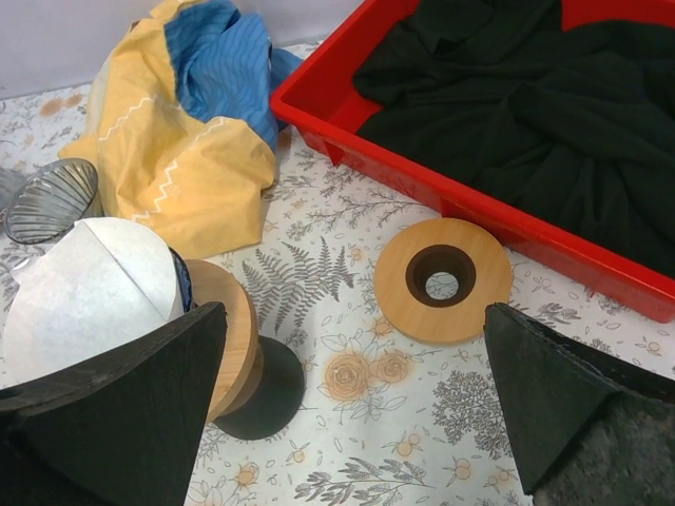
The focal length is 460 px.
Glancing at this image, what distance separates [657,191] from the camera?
0.33 meters

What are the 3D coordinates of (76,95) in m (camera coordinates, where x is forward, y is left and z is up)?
(0.725, 0.406, 0.246)

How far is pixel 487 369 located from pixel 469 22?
36.5cm

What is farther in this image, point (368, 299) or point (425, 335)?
point (368, 299)

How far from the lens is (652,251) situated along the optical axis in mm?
341

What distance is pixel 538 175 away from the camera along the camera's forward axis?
1.197 ft

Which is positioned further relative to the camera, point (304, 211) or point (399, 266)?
point (304, 211)

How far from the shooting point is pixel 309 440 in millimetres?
385

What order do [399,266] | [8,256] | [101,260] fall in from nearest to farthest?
[101,260]
[399,266]
[8,256]

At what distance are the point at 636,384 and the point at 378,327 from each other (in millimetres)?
343

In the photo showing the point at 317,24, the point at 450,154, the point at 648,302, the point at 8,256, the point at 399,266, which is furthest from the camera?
the point at 317,24

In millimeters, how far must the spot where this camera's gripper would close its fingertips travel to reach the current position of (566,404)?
73

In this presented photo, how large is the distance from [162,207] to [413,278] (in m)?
0.27

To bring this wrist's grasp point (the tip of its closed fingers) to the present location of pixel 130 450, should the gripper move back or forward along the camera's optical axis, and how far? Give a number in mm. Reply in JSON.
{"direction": "back", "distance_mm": 60}

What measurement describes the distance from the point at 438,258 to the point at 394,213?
0.08m

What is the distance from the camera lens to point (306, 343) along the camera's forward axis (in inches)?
16.83

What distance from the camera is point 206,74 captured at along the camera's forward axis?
54.3 cm

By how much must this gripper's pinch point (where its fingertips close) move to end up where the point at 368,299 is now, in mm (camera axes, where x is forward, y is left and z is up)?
(283, -24, -25)

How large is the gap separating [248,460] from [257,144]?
308mm

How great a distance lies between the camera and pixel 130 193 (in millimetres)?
480

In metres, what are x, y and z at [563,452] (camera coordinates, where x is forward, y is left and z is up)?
(0.090, -0.046, -0.041)

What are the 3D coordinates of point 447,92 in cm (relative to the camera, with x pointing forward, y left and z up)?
(47.0, -11.5, 16.7)

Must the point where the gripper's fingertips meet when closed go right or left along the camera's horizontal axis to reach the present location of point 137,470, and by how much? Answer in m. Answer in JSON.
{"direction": "left", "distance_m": 0.046}

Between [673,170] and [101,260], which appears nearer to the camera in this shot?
[101,260]

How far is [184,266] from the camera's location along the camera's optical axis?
0.25 m

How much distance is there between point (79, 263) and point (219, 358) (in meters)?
0.15

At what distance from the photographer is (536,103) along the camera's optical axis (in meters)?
0.38
